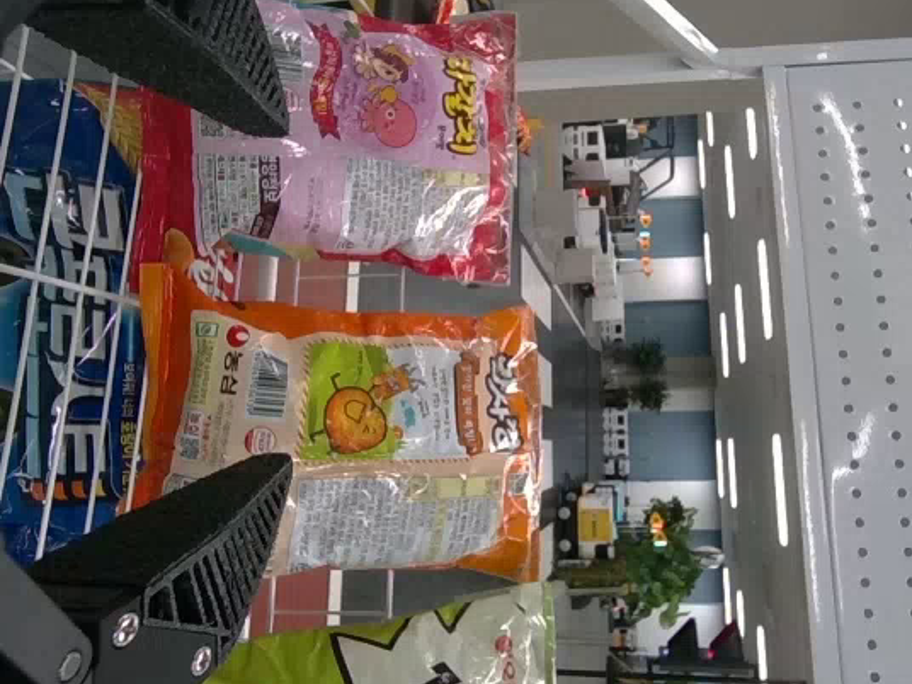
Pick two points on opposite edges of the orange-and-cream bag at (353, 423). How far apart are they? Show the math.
Real size ≈ 21.4 cm
Edges: (145, 416), (538, 430)
Size in the image = √((538 - 145)² + (430 - 416)²) = 393 px
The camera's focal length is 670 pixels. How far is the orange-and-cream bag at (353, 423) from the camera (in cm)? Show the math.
Distance from the camera = focal length · real size / size in the image = 670 · 21.4 / 393 = 36.5 cm
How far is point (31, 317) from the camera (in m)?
0.347
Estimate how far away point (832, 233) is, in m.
0.408
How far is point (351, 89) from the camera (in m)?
0.363
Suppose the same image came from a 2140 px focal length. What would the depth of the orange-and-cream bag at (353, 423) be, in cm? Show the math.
Distance from the camera = focal length · real size / size in the image = 2140 · 21.4 / 393 = 116.5 cm
